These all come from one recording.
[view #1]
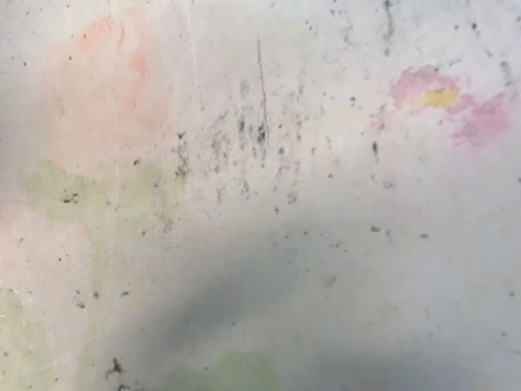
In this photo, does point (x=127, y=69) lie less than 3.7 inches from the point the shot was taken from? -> nope
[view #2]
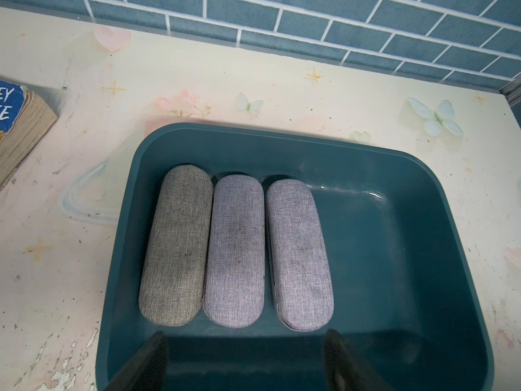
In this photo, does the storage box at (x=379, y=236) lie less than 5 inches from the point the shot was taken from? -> nope
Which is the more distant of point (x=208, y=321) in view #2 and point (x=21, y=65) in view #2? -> point (x=21, y=65) in view #2
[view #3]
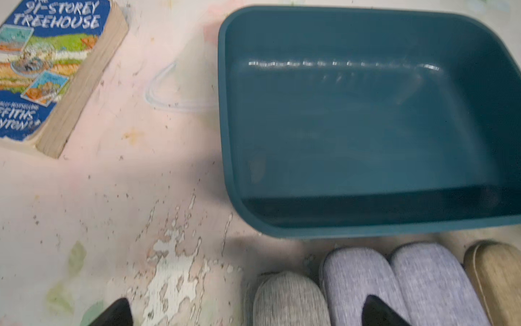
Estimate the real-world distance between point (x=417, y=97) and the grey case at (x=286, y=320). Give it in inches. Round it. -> 13 inches
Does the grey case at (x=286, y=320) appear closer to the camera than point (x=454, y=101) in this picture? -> yep
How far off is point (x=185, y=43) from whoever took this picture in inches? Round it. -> 13 inches
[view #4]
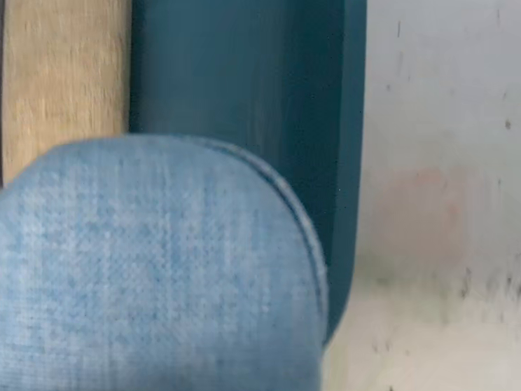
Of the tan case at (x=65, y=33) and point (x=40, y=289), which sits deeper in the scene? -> the tan case at (x=65, y=33)
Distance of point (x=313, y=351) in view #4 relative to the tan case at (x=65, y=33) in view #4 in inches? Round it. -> 7 inches
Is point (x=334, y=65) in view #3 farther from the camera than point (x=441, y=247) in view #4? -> yep
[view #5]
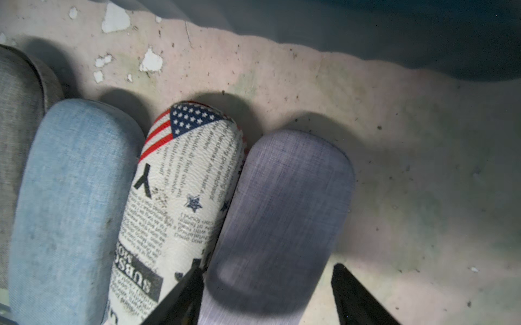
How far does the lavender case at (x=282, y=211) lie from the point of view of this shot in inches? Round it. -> 3 inches
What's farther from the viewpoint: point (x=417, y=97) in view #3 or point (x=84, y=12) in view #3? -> point (x=417, y=97) in view #3
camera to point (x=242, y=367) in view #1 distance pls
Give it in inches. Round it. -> 5 inches
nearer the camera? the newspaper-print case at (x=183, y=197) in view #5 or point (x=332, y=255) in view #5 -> the newspaper-print case at (x=183, y=197) in view #5
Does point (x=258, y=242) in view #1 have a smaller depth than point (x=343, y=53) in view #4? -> yep
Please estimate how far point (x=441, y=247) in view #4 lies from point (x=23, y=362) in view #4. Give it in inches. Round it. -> 9 inches
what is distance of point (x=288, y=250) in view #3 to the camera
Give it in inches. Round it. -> 10 inches
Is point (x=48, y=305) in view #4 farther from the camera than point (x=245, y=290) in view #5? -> nope
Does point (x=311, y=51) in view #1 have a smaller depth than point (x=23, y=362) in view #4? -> nope
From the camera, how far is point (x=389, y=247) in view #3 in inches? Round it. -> 11 inches
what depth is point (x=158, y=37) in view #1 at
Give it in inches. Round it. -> 6 inches
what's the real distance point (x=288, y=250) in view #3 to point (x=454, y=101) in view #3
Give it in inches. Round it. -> 12 inches
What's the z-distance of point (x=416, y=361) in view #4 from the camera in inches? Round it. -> 9 inches
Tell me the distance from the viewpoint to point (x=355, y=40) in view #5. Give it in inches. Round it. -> 4 inches
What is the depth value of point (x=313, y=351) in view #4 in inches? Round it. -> 3 inches
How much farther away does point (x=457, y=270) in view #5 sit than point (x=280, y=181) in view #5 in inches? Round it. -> 1 inch
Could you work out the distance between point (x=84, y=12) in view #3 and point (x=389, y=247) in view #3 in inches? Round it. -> 18 inches
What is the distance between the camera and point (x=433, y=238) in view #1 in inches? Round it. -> 5 inches
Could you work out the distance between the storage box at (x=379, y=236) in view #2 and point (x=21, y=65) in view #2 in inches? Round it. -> 21 inches
